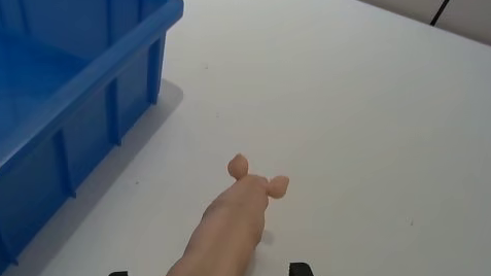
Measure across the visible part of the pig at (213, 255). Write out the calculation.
Physical span ≈ 2.8 cm
Endpoints: (188, 244), (248, 270)
Apparent span = √((248 − 188)² + (270 − 244)²) = 65 px
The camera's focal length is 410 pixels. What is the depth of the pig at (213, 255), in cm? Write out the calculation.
Depth = focal length × physical span / apparent span = 410 × 2.8 / 65 = 17.7 cm
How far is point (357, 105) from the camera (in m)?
0.319
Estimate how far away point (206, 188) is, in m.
0.244
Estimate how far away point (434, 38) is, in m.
0.398
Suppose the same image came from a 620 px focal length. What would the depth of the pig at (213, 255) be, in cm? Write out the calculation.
Depth = focal length × physical span / apparent span = 620 × 2.8 / 65 = 26.7 cm
